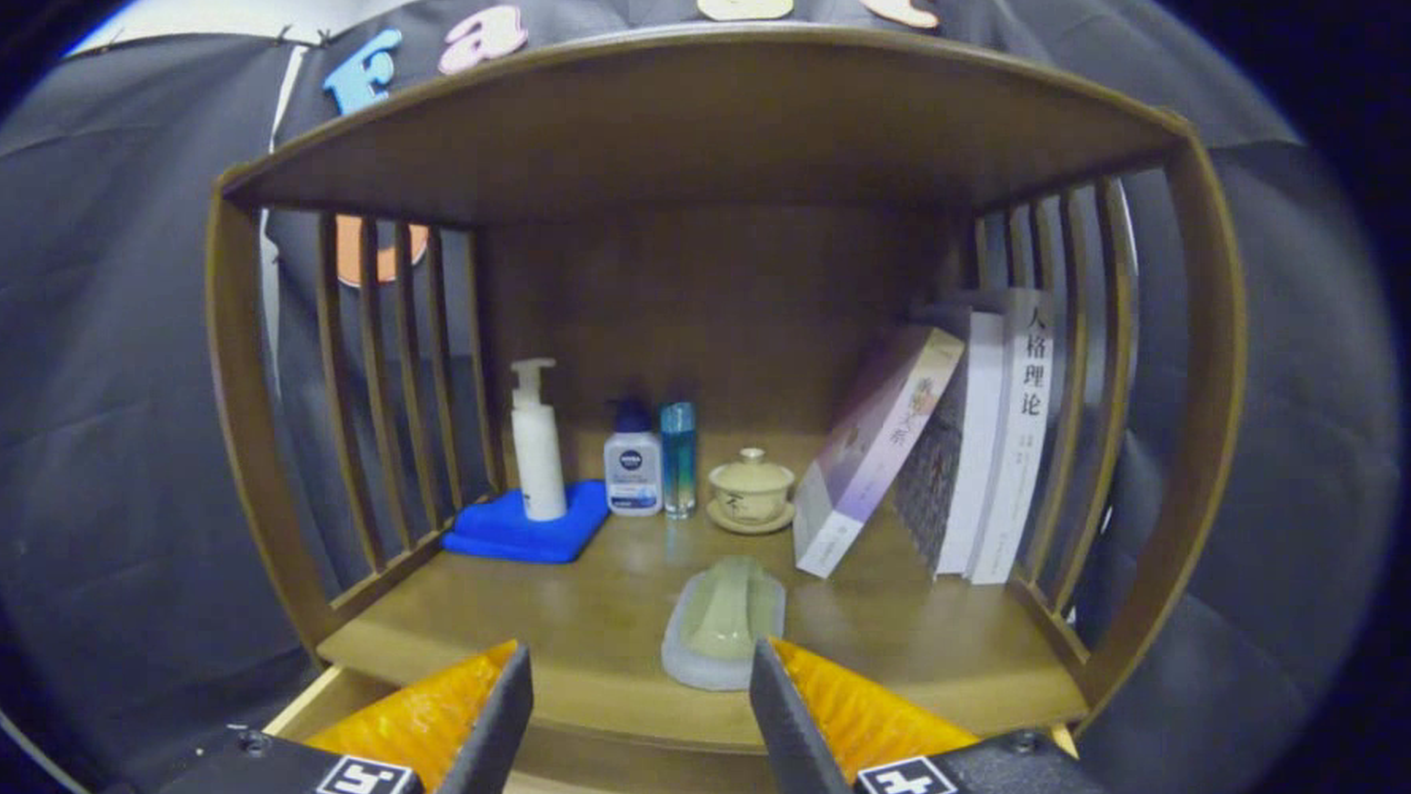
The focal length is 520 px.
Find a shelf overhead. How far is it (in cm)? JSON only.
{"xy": [711, 108], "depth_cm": 21.3}
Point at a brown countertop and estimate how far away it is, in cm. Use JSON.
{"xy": [600, 614], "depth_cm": 37.2}
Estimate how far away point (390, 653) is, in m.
0.313
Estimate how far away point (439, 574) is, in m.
0.429
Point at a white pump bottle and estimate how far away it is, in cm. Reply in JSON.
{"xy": [536, 442], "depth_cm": 50.0}
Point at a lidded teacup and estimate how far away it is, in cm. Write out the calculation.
Location: (752, 492)
Endpoints: (709, 491), (790, 491)
Span in pixels = 790 - 709 = 81 px
Actual span: about 7.6 cm
Depth = focal length * actual span / span in pixels = 520 * 7.6 / 81 = 48.8 cm
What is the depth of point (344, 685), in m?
0.308
